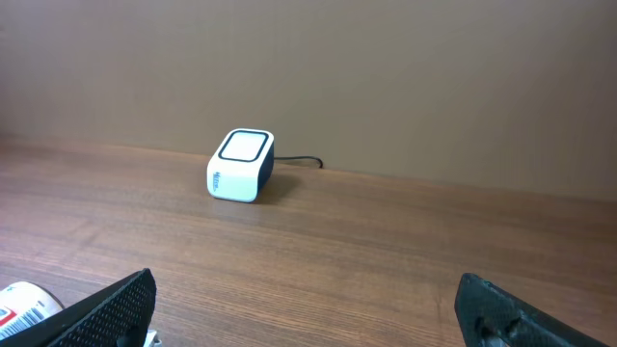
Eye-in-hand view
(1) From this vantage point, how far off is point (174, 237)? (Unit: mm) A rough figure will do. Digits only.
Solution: 422
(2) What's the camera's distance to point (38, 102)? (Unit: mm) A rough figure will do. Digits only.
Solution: 748
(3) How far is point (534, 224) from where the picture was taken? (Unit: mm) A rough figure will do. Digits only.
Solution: 472
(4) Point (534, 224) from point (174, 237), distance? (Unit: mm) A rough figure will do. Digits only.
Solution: 529
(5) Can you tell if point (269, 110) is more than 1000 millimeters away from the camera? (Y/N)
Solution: N
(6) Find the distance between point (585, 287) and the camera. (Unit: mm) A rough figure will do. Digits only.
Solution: 353
